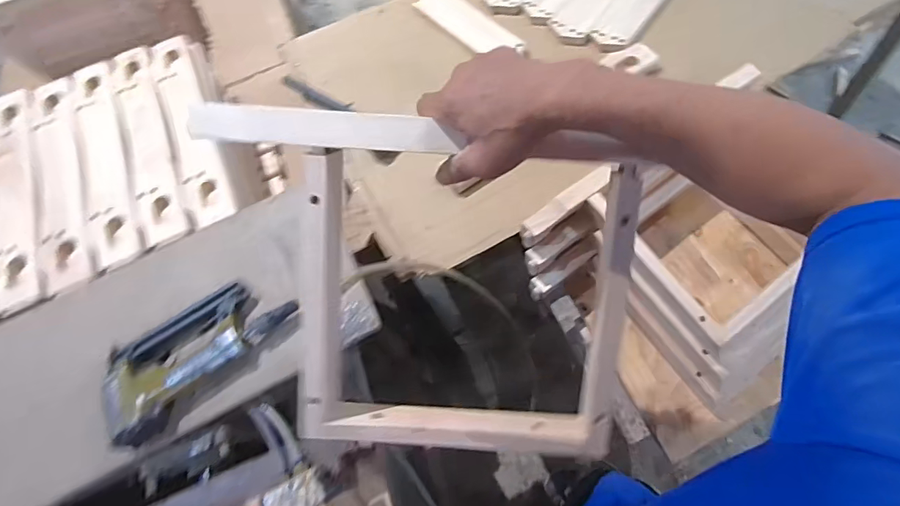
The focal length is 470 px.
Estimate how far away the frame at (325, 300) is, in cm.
43.5
